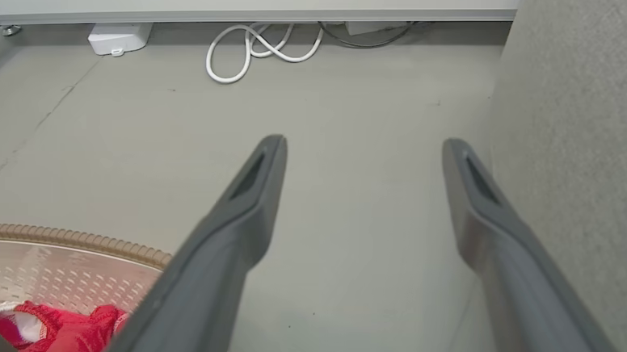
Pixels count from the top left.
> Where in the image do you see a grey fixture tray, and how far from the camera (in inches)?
The camera can't see the grey fixture tray from here.
